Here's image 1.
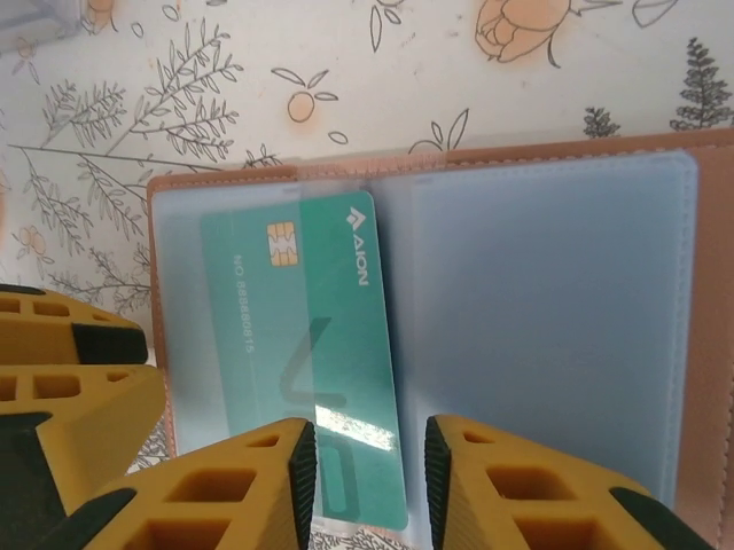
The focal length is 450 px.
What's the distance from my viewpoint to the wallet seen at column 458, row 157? Around 10.5cm
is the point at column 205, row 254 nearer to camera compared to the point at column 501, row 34 No
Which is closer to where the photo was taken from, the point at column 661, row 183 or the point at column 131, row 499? The point at column 131, row 499
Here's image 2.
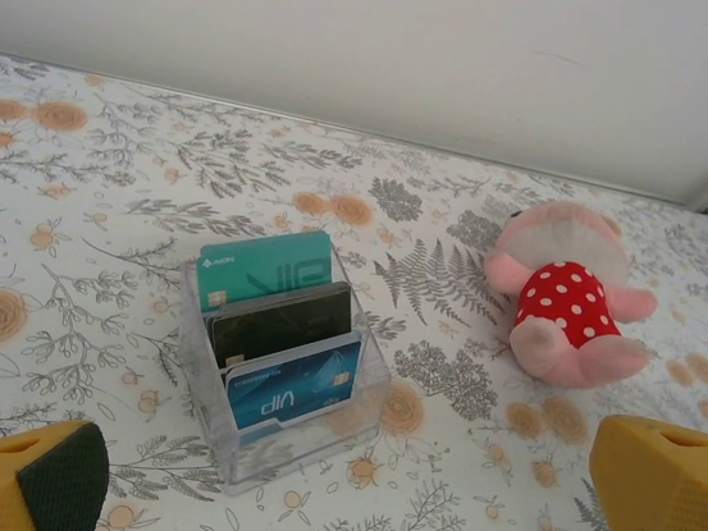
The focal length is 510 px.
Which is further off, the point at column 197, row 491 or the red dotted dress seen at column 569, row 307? The red dotted dress seen at column 569, row 307
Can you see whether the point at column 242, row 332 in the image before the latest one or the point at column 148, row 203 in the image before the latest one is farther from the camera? The point at column 148, row 203 in the image before the latest one
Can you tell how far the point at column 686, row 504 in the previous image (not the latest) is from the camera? Around 9.1cm
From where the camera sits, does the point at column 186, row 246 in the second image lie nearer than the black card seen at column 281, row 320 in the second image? No
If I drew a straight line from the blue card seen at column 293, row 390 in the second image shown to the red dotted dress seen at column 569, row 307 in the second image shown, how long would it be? Around 23.0cm
